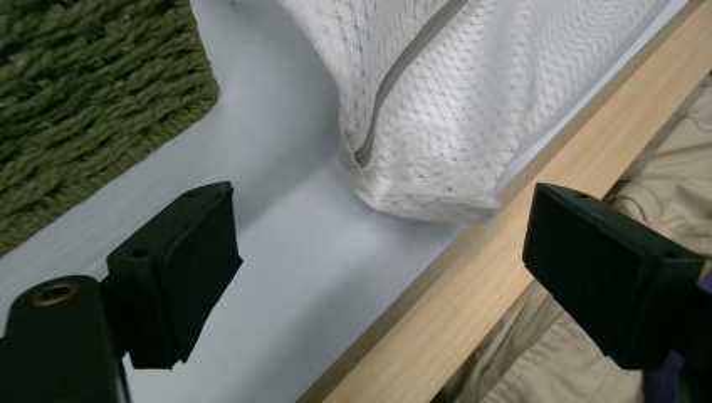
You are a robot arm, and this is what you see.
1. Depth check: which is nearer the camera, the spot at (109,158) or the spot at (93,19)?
the spot at (93,19)
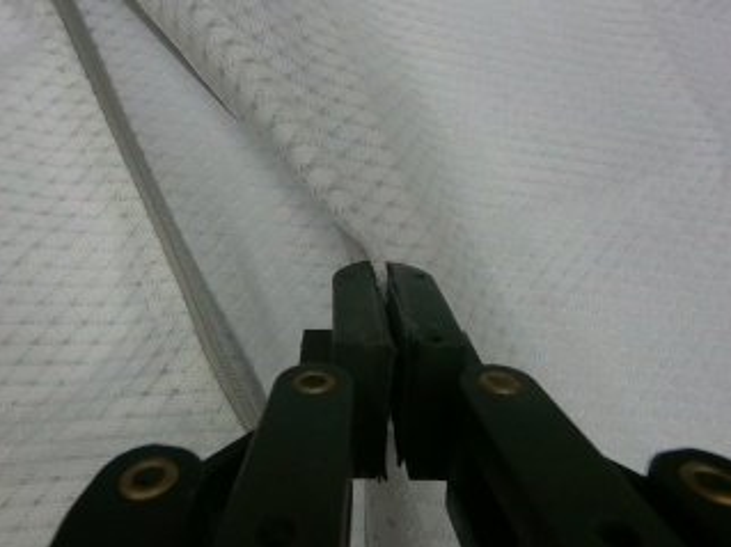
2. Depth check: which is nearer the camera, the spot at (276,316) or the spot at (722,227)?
the spot at (276,316)
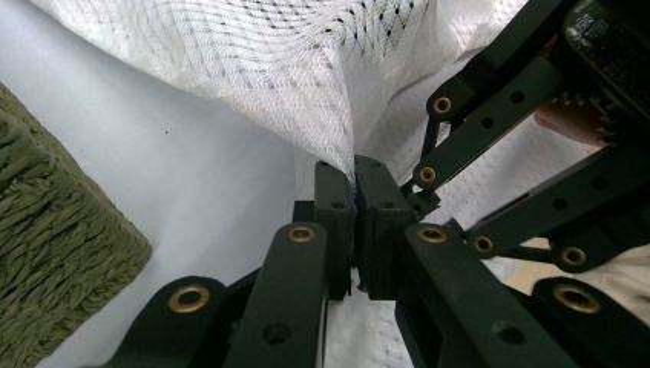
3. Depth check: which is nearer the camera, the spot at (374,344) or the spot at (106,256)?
the spot at (106,256)
